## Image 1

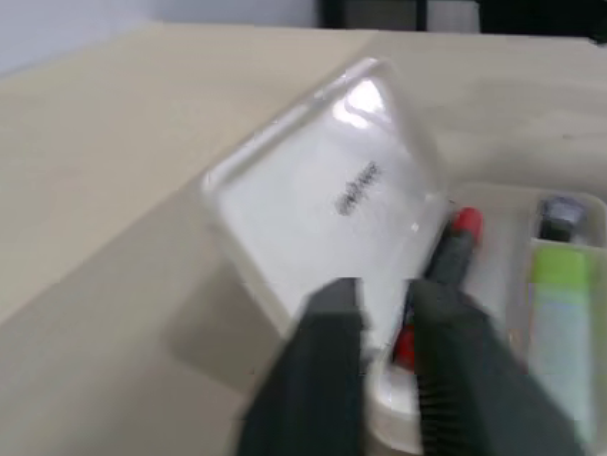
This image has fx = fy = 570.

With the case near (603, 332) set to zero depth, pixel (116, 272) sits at 10.2 centimeters.
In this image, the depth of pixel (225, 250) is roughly 19.1 centimeters.
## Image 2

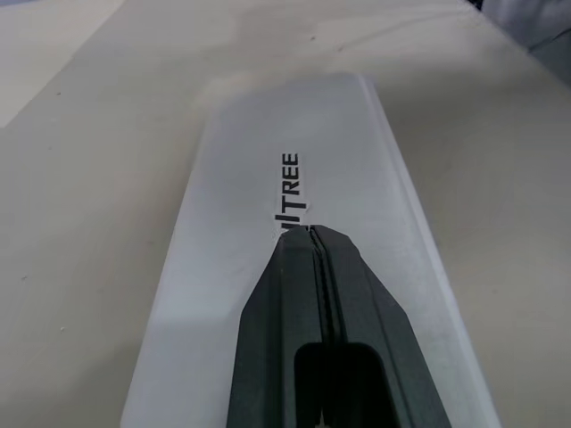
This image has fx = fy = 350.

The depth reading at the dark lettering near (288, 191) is 12.4 centimeters.
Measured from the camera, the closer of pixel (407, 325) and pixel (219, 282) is pixel (407, 325).
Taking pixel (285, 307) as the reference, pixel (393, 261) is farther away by 3.5 centimeters.
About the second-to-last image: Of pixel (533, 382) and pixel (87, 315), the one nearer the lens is pixel (533, 382).
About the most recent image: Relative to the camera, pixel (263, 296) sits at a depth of 6.6 centimeters.
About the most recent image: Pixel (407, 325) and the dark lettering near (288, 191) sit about 7.1 centimeters from each other.
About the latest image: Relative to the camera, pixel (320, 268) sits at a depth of 7.3 centimeters.
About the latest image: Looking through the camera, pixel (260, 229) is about 11.4 centimeters away.
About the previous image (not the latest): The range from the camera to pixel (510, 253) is 30.3 centimeters.
